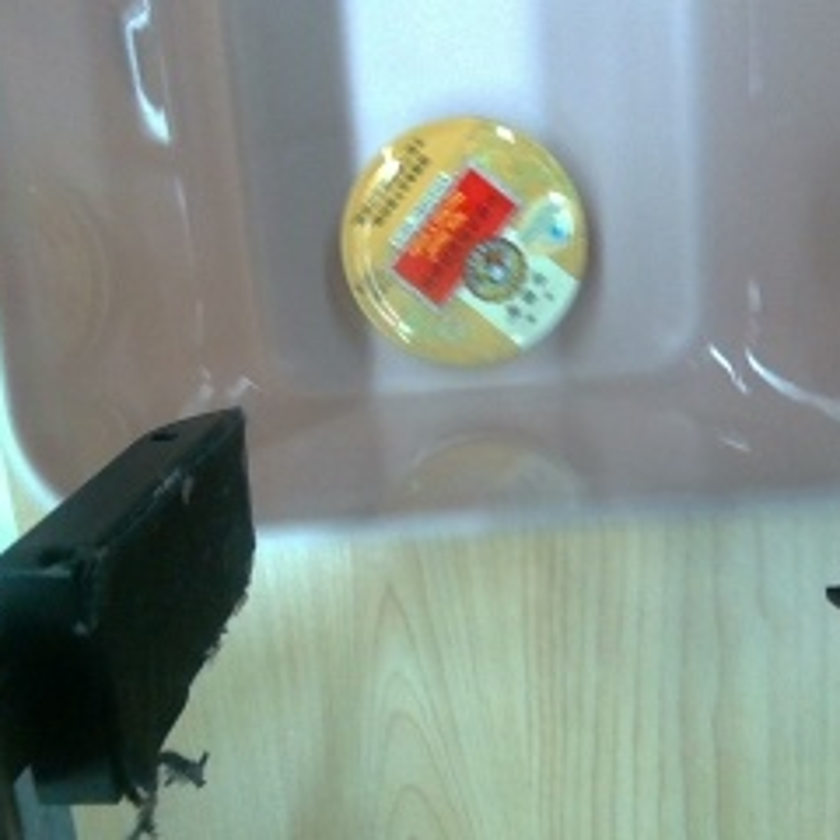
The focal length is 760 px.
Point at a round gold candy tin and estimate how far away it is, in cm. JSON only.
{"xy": [463, 218], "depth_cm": 23.5}
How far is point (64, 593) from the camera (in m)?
0.06
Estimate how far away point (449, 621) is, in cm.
26.9
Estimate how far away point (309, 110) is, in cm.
24.0
